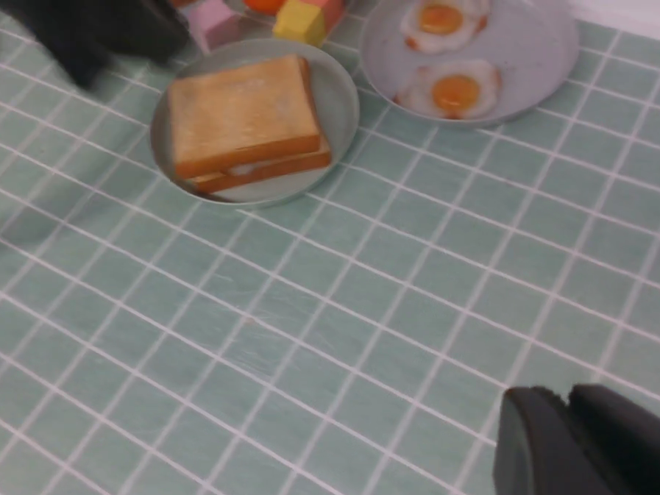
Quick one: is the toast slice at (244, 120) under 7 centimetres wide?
No.
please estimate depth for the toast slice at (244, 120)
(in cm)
53.9 centimetres.
